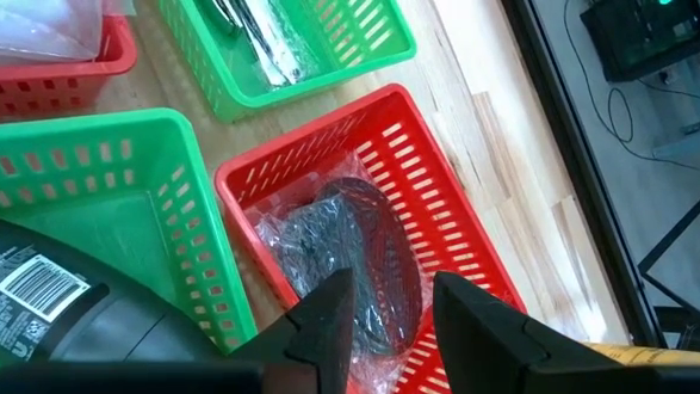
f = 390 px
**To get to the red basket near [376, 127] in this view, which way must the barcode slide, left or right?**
Right.

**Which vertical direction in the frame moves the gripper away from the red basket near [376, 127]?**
Down.

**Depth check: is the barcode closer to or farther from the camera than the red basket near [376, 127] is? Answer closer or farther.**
Closer.

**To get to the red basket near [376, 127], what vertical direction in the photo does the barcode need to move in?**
Up.

